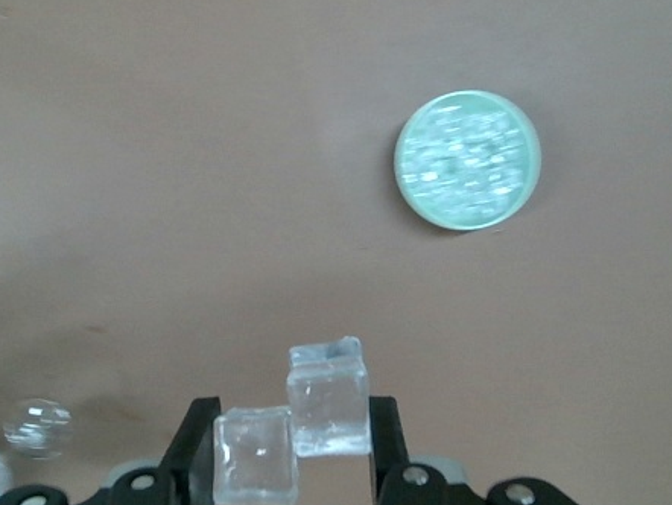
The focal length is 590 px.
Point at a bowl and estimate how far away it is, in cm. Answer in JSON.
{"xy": [469, 161], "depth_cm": 59.6}
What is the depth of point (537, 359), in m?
0.632
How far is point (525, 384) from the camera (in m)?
0.634
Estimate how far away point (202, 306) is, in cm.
64.1
